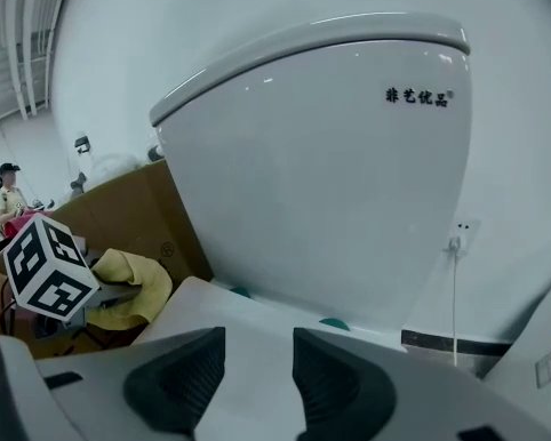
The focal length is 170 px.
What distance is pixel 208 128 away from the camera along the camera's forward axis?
174 mm

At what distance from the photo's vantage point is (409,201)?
4.89 inches

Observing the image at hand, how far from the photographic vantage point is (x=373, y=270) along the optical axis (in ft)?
0.545

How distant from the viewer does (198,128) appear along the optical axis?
7.08 inches

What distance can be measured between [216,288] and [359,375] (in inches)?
9.83

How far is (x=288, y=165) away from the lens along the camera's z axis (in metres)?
0.157

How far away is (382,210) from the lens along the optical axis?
0.453 ft

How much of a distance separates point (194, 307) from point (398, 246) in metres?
0.281

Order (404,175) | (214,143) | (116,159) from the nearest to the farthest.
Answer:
(404,175), (214,143), (116,159)

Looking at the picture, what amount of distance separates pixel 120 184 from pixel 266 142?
0.969ft

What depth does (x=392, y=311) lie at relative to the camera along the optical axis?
0.581ft

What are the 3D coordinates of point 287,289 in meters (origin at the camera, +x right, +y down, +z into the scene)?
(0.019, 0.103, 0.244)

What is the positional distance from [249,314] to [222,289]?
0.068 m

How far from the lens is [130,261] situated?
205 millimetres

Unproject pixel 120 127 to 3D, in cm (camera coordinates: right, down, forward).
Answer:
(-62.8, -41.6, 52.2)

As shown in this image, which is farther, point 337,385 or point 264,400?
point 264,400

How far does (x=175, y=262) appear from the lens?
36.8 centimetres

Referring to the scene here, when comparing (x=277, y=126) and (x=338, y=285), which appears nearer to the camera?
(x=277, y=126)

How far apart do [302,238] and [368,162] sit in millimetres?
100

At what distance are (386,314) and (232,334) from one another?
0.201 metres

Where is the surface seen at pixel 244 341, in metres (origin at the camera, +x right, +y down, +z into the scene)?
(-0.037, 0.149, 0.180)

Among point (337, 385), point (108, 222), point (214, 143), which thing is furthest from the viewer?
point (108, 222)

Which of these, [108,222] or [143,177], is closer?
[108,222]
